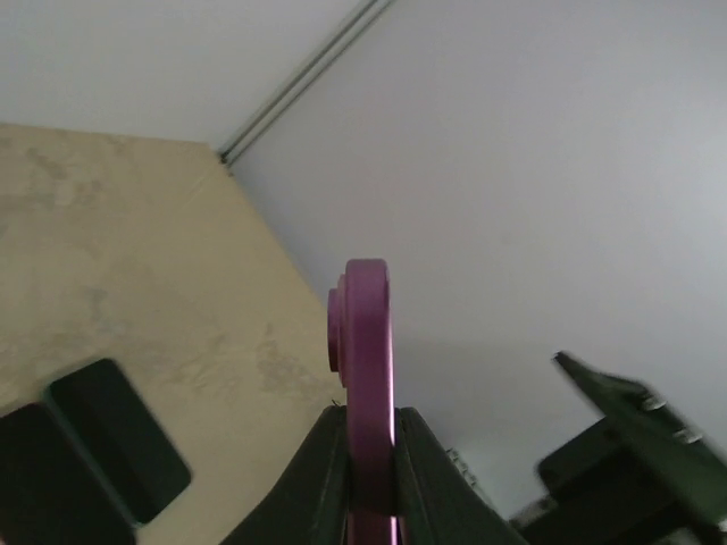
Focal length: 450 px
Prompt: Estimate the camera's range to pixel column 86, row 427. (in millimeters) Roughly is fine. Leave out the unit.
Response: 374

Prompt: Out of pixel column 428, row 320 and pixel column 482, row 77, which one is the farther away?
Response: pixel column 428, row 320

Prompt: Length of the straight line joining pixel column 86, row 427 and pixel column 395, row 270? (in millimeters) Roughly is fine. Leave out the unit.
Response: 546

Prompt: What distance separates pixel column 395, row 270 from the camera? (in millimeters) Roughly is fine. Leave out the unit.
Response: 814

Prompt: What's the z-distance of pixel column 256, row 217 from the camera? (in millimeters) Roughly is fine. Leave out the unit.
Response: 798

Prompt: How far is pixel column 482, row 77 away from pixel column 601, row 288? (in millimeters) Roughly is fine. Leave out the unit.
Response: 389

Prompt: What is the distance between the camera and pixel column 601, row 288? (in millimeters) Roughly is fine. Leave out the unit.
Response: 710

